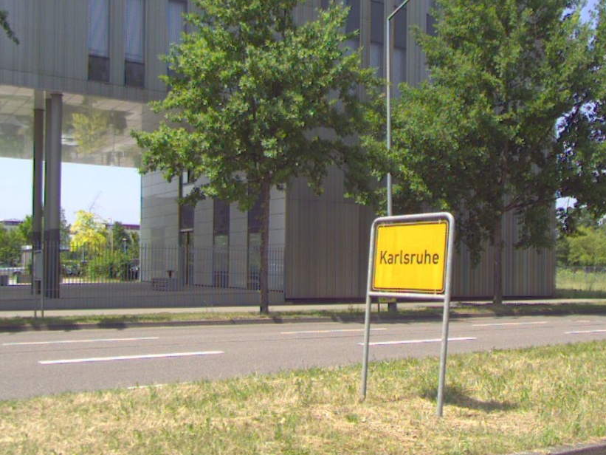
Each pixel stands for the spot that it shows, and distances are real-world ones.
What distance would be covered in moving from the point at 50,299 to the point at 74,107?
7.87 meters

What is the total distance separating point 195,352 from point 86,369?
7.39 ft

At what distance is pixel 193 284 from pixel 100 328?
606 inches

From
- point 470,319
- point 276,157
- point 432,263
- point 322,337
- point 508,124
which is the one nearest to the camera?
point 432,263

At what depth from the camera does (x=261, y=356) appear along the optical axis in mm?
11106

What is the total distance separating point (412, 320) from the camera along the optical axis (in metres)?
19.1

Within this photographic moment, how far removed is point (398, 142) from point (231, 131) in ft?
21.7

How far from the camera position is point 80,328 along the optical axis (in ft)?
52.1

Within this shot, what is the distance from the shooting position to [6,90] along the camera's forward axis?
25715 mm

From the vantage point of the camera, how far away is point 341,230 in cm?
3126

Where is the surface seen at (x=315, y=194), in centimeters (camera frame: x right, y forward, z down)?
(51, 3064, -131)

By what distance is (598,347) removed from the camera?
34.9 feet

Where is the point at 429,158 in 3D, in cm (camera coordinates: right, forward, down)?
(449, 2577, -233)

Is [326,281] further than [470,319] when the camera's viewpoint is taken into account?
Yes

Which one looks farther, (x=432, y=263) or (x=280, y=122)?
(x=280, y=122)

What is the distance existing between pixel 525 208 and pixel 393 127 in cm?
570

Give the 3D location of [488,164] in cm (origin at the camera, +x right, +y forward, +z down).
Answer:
(680, 2675, -221)

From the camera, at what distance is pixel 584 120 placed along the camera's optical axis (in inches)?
983

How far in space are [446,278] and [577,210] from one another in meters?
25.2

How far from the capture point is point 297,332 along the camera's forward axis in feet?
49.4

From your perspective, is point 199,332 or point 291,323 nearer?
point 199,332

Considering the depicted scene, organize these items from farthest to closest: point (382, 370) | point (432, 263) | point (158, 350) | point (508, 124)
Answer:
point (508, 124)
point (158, 350)
point (382, 370)
point (432, 263)

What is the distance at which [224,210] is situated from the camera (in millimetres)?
34431
